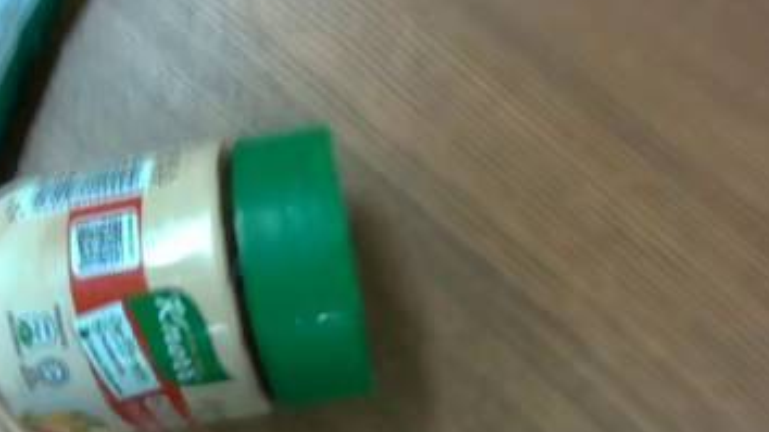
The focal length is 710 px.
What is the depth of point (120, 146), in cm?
22.1
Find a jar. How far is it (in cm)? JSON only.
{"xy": [168, 305], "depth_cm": 14.8}
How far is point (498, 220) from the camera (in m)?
0.206
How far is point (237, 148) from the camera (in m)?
0.162
